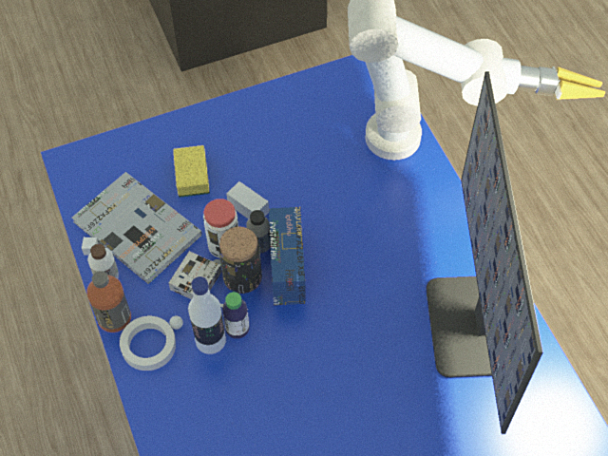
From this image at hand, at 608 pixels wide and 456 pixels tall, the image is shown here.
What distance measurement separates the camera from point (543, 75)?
2059mm

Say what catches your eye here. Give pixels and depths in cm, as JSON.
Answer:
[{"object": "jar", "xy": [240, 259], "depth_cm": 191.4}, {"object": "bottle", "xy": [236, 316], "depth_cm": 189.9}]

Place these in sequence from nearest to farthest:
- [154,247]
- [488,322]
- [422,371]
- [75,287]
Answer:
[488,322]
[422,371]
[154,247]
[75,287]

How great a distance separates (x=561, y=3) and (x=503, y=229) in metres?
2.100

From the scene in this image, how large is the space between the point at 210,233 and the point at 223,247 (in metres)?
0.084

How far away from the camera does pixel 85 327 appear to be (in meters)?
2.839

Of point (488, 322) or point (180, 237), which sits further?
point (180, 237)

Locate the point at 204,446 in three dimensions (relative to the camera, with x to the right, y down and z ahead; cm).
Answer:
(-18.6, 40.9, 185.5)

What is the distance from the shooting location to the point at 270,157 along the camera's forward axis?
221.2 cm

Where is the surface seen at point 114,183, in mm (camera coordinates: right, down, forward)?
(-412, -96, 2155)

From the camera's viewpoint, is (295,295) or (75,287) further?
(75,287)

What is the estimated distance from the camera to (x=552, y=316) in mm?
2846

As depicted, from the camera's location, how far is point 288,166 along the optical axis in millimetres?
2198

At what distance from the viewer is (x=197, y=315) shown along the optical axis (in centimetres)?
183.3

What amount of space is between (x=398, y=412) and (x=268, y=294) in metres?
0.359

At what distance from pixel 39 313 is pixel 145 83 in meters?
0.897

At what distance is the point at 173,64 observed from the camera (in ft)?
11.048

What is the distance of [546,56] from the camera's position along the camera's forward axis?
11.070 ft
